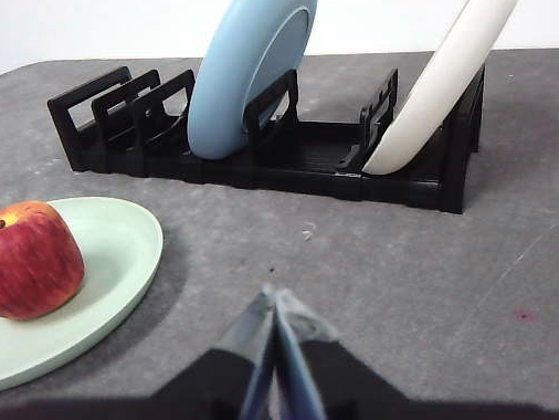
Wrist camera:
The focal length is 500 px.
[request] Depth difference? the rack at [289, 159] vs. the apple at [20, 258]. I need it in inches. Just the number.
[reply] 7.1
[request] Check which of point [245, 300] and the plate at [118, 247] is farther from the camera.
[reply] plate at [118, 247]
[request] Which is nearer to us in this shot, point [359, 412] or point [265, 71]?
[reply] point [359, 412]
